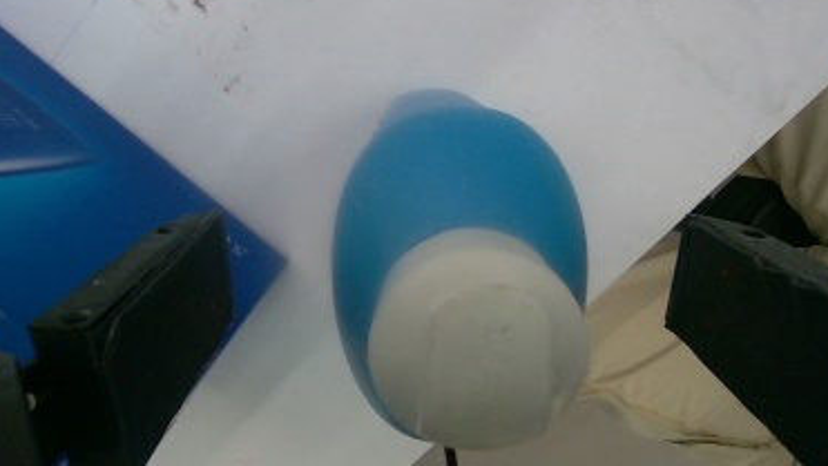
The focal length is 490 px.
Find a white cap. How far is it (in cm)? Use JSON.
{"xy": [480, 348], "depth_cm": 6.1}
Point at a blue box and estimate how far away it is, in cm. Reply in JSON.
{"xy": [50, 186], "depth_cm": 17.4}
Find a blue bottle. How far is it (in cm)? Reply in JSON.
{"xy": [460, 244], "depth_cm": 7.0}
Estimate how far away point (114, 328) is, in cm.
6.2
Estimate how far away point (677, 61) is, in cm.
25.0
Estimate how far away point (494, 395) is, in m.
0.06
